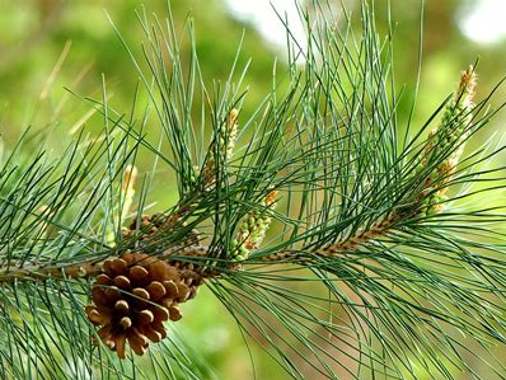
### Could you estimate how far the brown pine cone at x=136, y=301 is from the camera? Measure in mm. Leave out the unit.
919

### Tell me if the point at x=79, y=261 is beyond 700 mm from the camera. (yes/no)
Yes.

### Is the point at x=305, y=164 less than 2000 mm from the camera? (yes/no)
Yes.

### Taking depth into account, what's the distance between the brown pine cone at x=136, y=301 and the point at x=79, y=261? Measure in mm. Leave out the unit.
48

